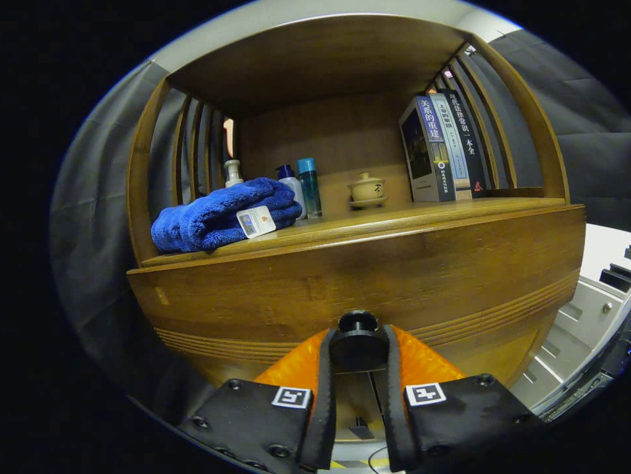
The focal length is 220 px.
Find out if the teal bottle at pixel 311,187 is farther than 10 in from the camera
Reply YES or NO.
YES
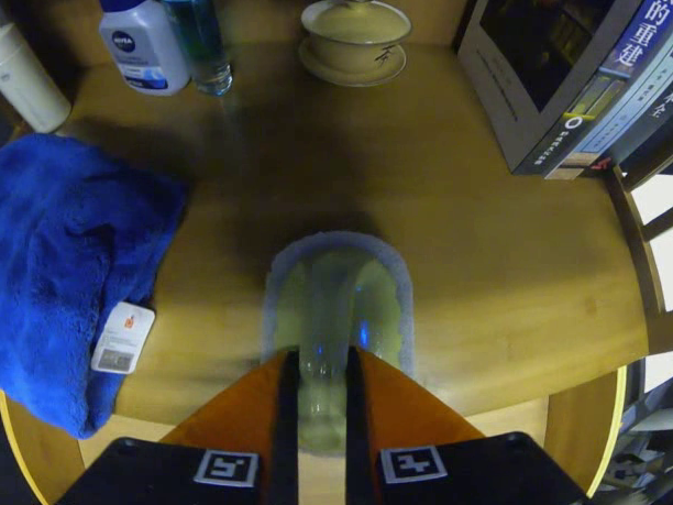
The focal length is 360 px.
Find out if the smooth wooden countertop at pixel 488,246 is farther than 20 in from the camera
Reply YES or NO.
NO
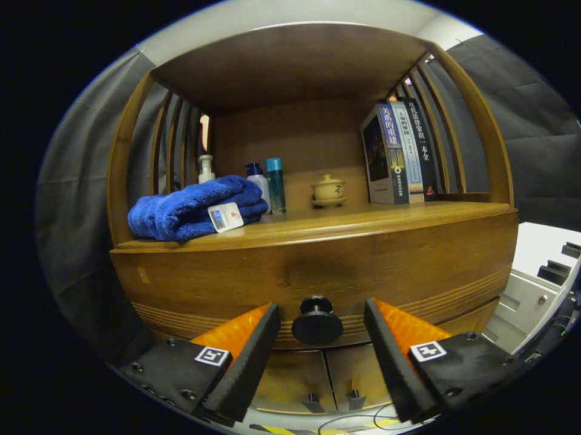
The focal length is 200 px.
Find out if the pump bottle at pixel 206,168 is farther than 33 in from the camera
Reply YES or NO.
NO
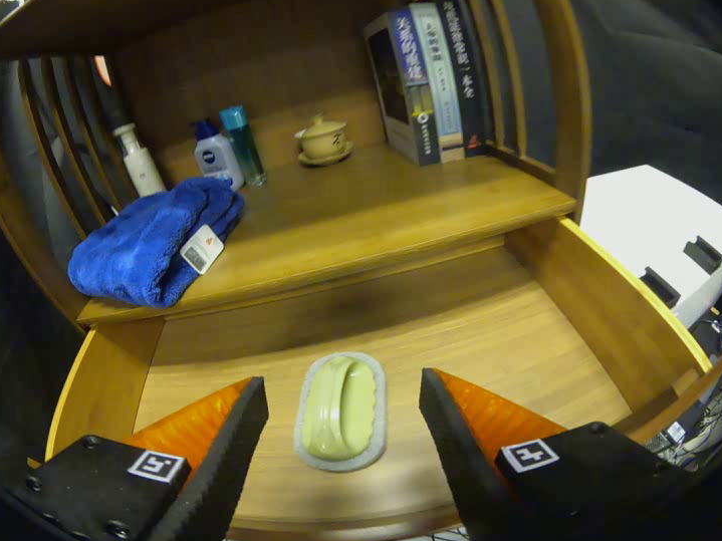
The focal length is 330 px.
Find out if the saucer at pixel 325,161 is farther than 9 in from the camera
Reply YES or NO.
YES
